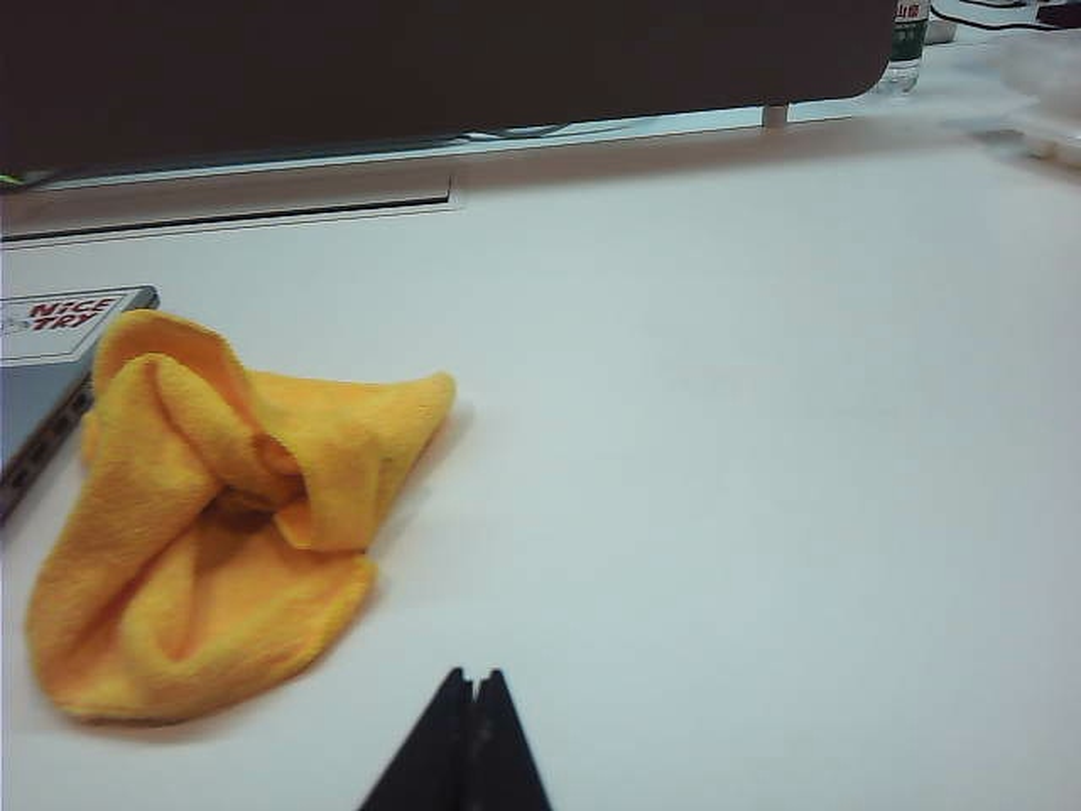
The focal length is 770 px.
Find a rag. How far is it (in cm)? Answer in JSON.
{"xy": [222, 509], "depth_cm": 30.6}
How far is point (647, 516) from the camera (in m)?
0.311
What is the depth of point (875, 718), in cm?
23.2
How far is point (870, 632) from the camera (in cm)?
25.8
